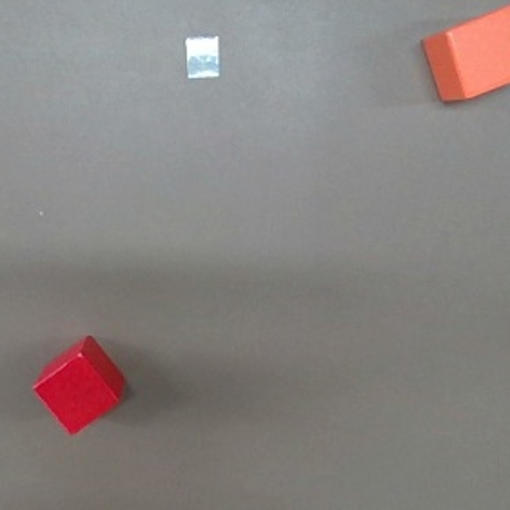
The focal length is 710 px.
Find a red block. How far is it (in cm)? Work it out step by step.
Pixel: (80, 385)
Opposite edges: (51, 409), (110, 361)
Size in pixels = sqrt((110 - 51)^2 + (409 - 361)^2) = 76 px
Actual size ≈ 5.8 cm
Depth = focal length * actual size / size in pixels = 710 * 5.8 / 76 = 54.2 cm
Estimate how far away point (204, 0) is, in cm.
50.6
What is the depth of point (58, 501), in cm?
59.5
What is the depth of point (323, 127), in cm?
52.3
